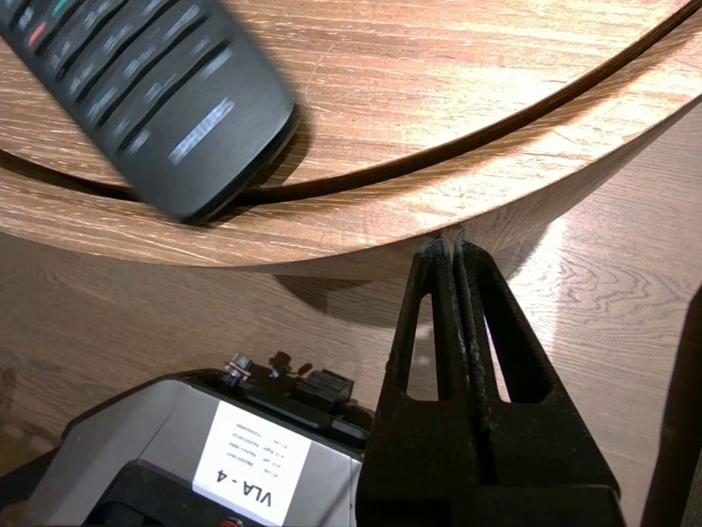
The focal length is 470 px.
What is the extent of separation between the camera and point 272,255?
11.9 centimetres

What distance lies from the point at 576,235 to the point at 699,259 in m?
0.168

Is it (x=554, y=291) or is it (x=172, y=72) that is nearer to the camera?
(x=172, y=72)

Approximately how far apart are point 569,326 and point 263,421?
17.23 inches

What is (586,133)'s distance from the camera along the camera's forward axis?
3.84 inches

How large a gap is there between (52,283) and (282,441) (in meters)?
0.621

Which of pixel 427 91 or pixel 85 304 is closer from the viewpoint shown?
pixel 427 91

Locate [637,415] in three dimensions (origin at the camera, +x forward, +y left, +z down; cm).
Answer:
(61.5, -39.7, 21.1)

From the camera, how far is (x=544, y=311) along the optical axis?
66.0 centimetres

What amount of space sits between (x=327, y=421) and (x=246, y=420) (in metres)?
0.082

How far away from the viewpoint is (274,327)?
0.768 m

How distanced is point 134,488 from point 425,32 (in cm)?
55.6

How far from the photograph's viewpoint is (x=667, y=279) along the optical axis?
2.032 ft

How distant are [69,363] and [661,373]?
94.0 centimetres

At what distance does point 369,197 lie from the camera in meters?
0.113

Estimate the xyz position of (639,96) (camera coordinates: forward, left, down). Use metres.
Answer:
(0.096, -0.062, -0.036)

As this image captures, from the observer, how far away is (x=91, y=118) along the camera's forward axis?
0.123 meters

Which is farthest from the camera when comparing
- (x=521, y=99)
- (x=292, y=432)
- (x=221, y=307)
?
(x=221, y=307)

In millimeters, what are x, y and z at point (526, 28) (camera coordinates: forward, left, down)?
(111, -43, -57)

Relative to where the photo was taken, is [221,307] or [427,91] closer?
[427,91]

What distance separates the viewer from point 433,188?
0.107 meters

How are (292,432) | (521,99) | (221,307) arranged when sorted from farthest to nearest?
1. (221,307)
2. (292,432)
3. (521,99)

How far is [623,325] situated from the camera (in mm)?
630
